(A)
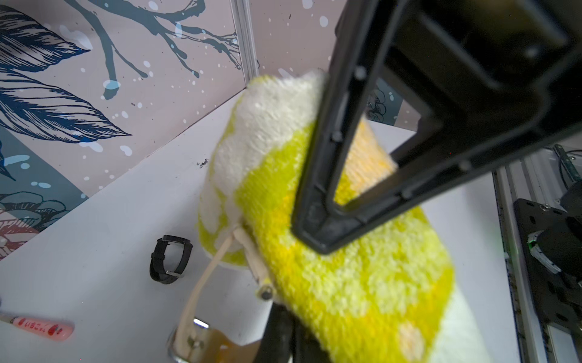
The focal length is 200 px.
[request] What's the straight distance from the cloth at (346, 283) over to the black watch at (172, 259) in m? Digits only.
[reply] 0.346
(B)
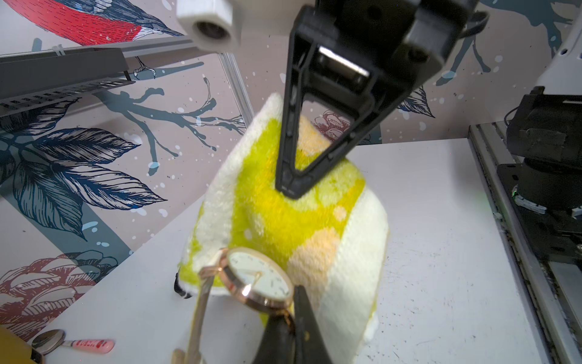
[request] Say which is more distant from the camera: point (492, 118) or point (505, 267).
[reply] point (492, 118)
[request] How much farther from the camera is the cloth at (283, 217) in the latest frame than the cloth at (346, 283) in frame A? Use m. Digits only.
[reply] 0.050
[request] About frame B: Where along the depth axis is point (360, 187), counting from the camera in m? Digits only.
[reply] 0.112
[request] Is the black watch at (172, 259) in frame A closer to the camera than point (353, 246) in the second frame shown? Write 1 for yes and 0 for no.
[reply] 0
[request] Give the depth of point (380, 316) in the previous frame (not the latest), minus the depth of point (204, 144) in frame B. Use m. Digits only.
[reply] -0.671
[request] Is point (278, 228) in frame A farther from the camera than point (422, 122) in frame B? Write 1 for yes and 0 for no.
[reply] 0
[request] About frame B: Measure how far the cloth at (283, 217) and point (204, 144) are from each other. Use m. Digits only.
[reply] 0.698
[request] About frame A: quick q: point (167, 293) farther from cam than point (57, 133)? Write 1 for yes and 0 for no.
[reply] 0
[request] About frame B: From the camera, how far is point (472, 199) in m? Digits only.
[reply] 0.346
